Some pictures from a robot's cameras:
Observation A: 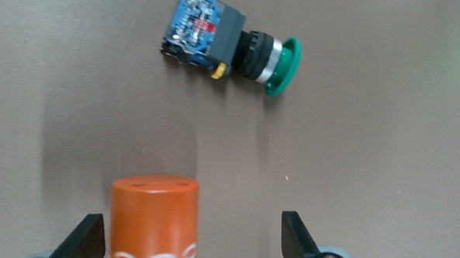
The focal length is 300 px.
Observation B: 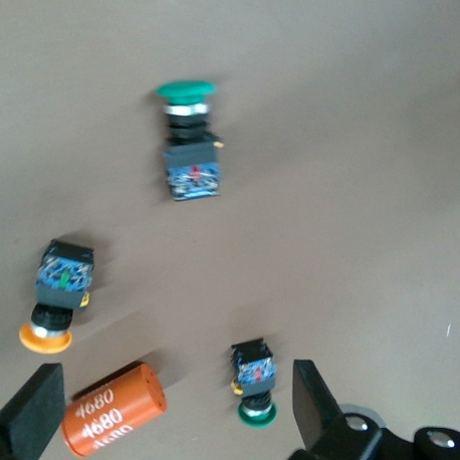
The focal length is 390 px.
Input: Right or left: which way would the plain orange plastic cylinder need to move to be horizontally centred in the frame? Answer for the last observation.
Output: right
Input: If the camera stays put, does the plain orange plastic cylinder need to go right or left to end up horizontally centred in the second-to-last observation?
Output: right
